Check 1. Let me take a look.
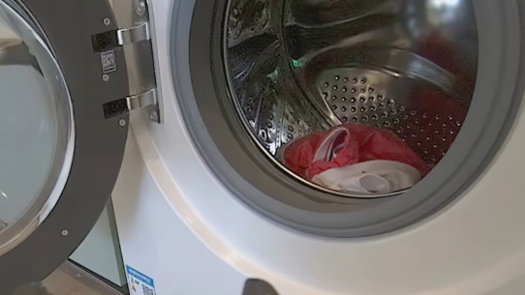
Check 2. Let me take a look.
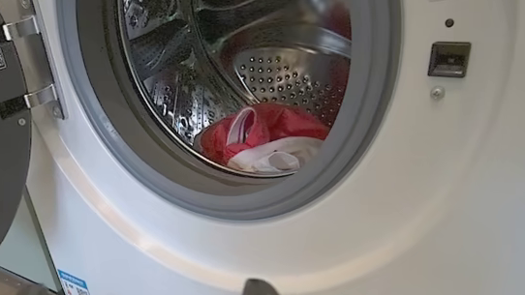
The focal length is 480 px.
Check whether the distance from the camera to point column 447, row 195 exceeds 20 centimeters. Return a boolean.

True

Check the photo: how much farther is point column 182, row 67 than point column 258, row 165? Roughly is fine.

15 centimeters.

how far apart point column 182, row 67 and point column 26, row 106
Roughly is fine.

27 centimeters.

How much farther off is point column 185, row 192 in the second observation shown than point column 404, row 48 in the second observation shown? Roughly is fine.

15 centimeters.

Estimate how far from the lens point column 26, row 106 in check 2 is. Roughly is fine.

50 centimeters.

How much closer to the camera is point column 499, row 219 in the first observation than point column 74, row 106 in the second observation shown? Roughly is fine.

9 centimeters.

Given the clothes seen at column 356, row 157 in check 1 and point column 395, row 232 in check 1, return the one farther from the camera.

The clothes seen at column 356, row 157 in check 1.

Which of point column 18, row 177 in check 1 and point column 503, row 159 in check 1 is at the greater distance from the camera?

Point column 18, row 177 in check 1.

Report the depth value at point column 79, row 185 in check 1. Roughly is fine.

53 centimeters.

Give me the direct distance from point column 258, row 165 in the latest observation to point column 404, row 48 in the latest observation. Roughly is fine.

25 centimeters.

